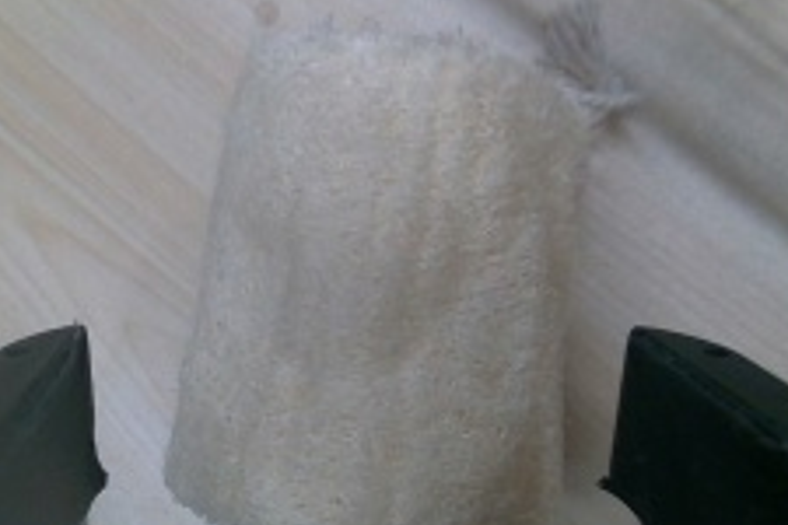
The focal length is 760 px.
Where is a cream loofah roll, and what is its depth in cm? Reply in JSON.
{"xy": [383, 309], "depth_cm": 10.9}
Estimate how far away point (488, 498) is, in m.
0.111
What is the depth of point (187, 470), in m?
0.119
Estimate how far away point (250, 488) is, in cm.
11.1
